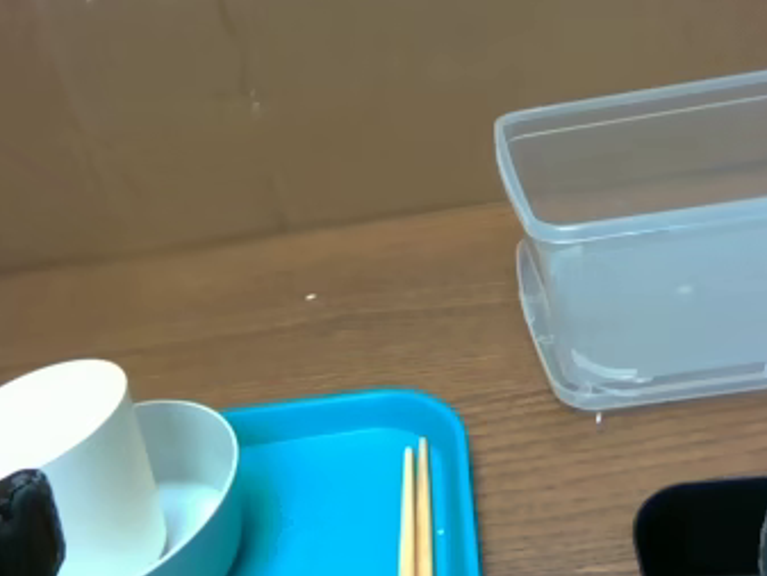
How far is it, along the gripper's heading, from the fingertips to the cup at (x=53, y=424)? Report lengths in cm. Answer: 16.1
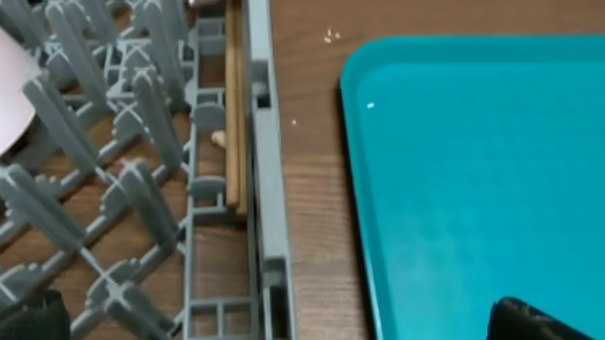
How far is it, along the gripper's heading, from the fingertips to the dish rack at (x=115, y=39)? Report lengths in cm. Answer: 25.4
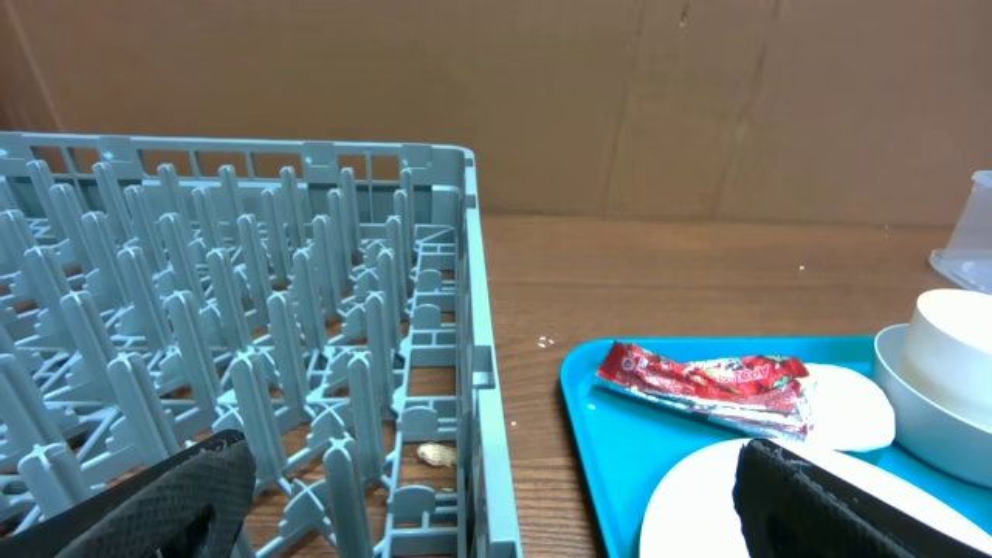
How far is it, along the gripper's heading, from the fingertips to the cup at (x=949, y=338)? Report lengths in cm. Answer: 16.3
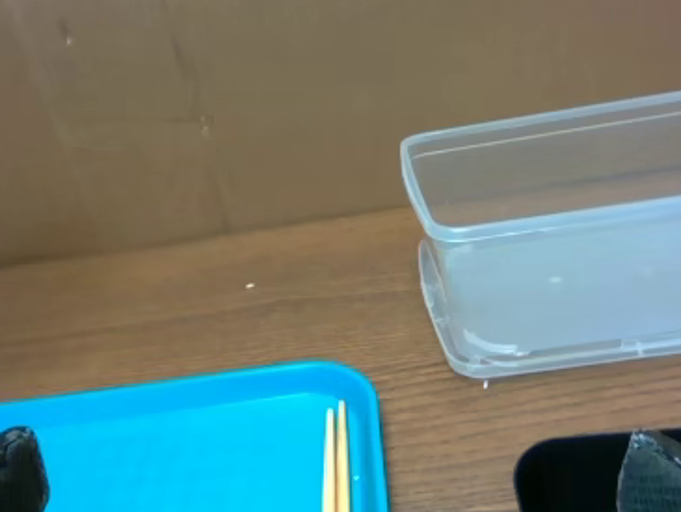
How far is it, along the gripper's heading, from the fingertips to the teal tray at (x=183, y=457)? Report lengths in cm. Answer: 19.8
